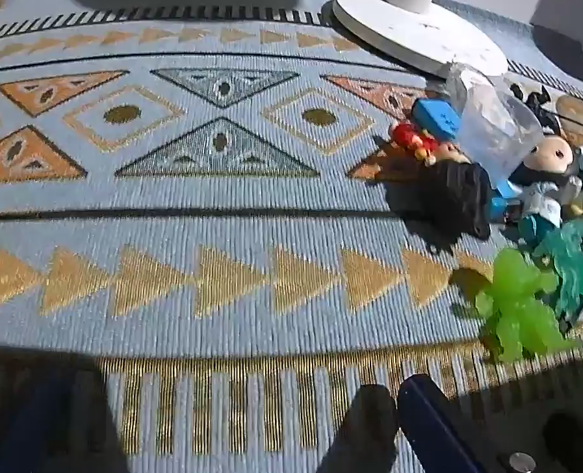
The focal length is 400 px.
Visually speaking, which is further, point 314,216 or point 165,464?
point 314,216

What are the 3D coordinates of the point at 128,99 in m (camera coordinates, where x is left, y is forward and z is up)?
(0.082, 0.186, 0.072)

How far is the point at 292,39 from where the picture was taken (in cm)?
25.4

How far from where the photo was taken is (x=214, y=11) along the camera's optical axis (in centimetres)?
26.7

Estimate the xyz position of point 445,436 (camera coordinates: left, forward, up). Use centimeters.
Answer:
(-3.9, 8.3, -4.7)

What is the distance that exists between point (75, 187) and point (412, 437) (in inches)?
6.04

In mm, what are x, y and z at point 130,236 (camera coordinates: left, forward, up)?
(59, 138, 0)

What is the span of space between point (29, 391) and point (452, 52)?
1.044 feet

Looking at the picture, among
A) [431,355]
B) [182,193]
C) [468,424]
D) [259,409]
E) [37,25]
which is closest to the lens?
[468,424]

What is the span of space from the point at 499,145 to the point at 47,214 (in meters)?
0.210

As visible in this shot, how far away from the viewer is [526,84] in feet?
1.020

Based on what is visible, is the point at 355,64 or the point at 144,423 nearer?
the point at 144,423

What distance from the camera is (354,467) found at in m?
0.105

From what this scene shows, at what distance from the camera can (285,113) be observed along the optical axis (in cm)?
19.8

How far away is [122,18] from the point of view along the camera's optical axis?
246 mm

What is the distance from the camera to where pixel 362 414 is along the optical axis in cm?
11.6

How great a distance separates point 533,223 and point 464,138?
0.057m

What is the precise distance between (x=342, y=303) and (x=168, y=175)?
87mm

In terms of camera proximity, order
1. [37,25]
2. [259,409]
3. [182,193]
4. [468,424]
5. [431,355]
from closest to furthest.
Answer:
1. [468,424]
2. [259,409]
3. [431,355]
4. [182,193]
5. [37,25]

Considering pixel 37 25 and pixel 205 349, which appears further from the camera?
pixel 37 25

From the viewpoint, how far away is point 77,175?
0.493 feet

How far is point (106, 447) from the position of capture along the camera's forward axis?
0.094 meters

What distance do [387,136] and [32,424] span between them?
0.650ft
